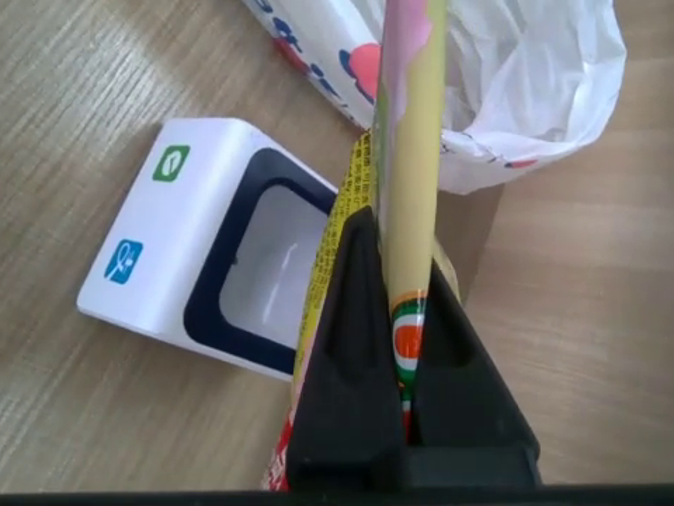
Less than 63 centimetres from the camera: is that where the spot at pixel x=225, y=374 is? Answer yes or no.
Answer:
yes
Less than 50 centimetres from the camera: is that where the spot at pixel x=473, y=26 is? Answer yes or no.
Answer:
yes
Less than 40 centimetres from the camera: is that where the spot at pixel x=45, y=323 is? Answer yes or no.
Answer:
yes
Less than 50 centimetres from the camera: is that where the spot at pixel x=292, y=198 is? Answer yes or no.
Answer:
yes
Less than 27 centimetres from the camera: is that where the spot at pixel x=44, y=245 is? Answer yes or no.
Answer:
yes
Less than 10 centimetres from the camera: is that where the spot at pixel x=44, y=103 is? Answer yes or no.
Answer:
no
